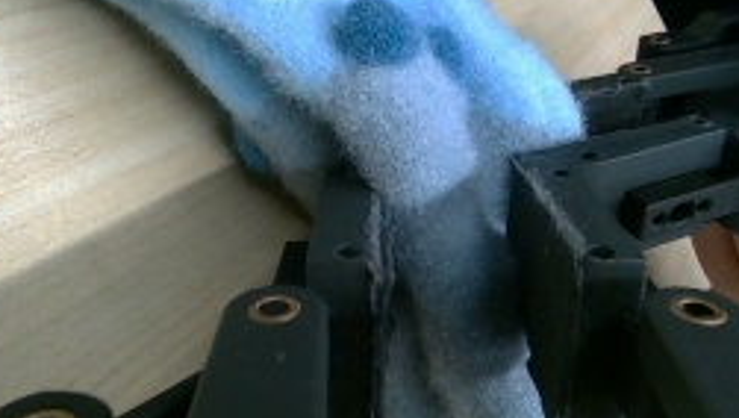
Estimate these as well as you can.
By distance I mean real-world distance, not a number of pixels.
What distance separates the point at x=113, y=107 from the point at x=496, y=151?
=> approximately 5.9 cm
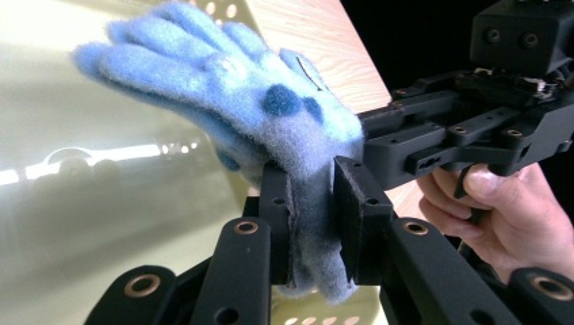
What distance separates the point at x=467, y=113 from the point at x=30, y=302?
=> approximately 24.3 cm
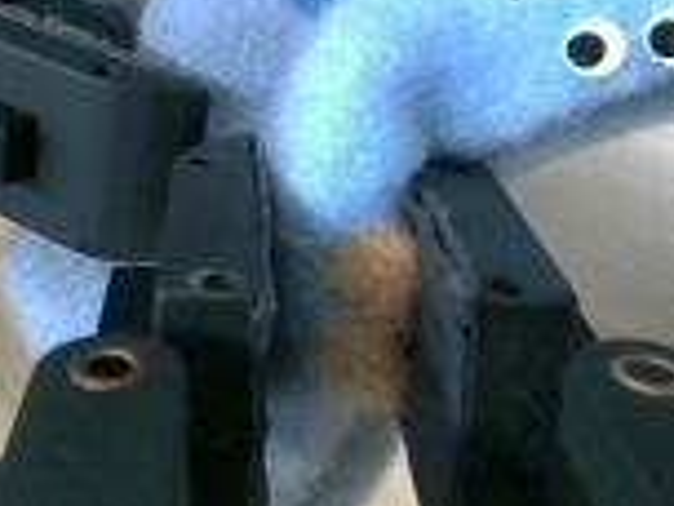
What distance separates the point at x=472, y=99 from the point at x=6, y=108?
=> approximately 5.8 cm
